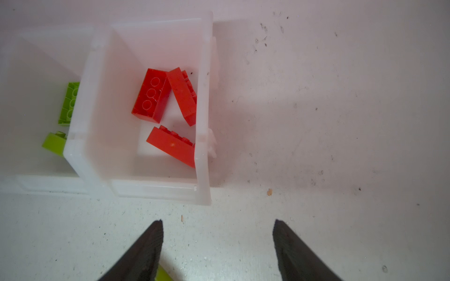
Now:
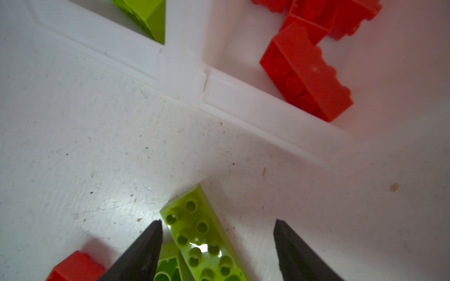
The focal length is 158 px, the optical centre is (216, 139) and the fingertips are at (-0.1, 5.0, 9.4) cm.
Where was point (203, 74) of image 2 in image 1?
[106, 186]
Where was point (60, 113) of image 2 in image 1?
[49, 232]
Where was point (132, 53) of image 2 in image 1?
[73, 186]
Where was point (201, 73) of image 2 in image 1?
[105, 186]
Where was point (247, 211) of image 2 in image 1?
[179, 252]
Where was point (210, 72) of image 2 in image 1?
[111, 182]
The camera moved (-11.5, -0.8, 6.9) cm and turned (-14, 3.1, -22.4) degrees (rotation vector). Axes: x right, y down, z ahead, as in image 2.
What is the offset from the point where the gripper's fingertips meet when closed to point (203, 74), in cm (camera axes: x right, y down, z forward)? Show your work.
Match in image 1: (106, 186)
Lens distortion: small
Corrected for the turn = (106, 186) rotated by (14, -3.1, 22.4) degrees = (91, 100)
Shift in x = 91 - 203 = -112 px
Pixels from centre = 91 - 216 = -125 px
Depth = (focal length * move right - pixels from centre * move ahead) / shift = (158 * (-11.5) - (-125) * 6.9) / (-112) = (-1817 - (-862.5)) / (-112) = -954.5 / (-112) = 8.5 cm
Right of the camera ≈ -0.7 cm
Down from the camera ≈ -3.3 cm
From the fingertips = (right, down, depth) - fingertips = (-0.7, -3.3, 8.5) - (-0.1, 5.0, 9.4) = (-0.6, -8.3, -0.9) cm
Would the fingertips close on that exact spot? no
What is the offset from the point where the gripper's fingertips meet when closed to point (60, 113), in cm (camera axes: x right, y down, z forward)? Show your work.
Match in image 1: (49, 232)
Lens distortion: small
Corrected for the turn = (49, 232) rotated by (14, -3.1, 22.4) degrees = (25, 121)
Shift in x = 25 - 60 = -35 px
Pixels from centre = 25 - 216 = -191 px
Depth = (focal length * move right - pixels from centre * move ahead) / shift = (158 * (-11.5) - (-191) * 6.9) / (-35) = (-1817 - (-1317.9)) / (-35) = -499.1 / (-35) = 14.3 cm
Right of the camera ≈ -14.2 cm
Down from the camera ≈ -2.2 cm
From the fingertips = (right, down, depth) - fingertips = (-14.2, -2.2, 14.3) - (-0.1, 5.0, 9.4) = (-14.1, -7.2, 4.9) cm
Would the fingertips close on that exact spot? no
